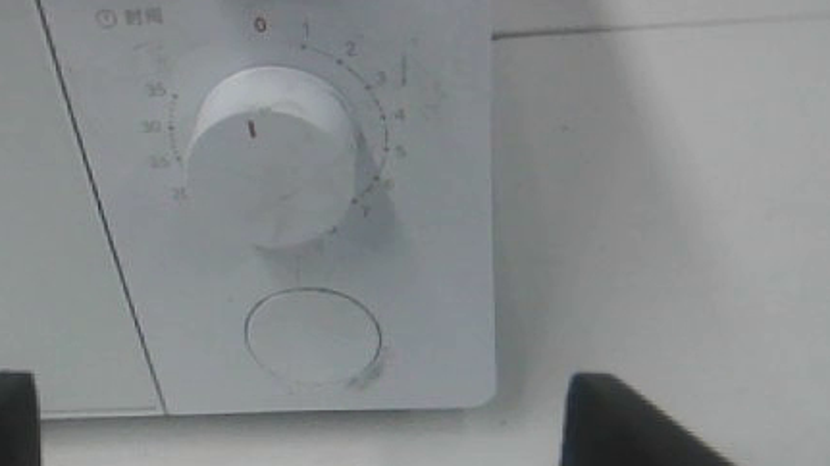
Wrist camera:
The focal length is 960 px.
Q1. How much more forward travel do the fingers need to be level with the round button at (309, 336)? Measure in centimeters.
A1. ~11.8 centimeters

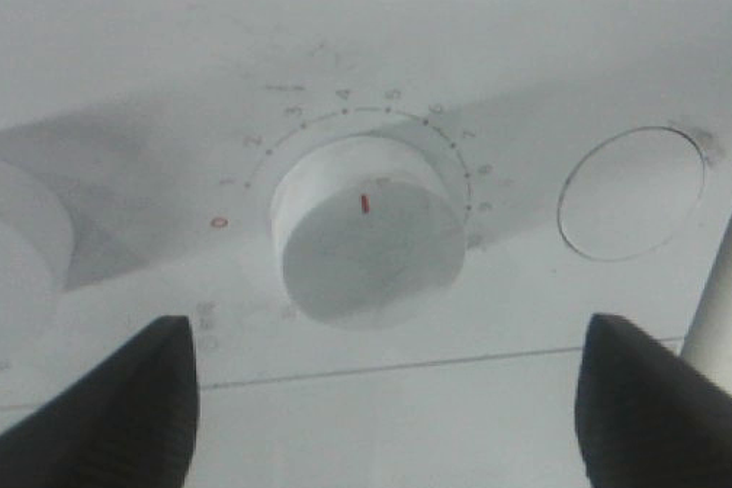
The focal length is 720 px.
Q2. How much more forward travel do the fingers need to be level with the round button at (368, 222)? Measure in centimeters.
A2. ~2.0 centimeters

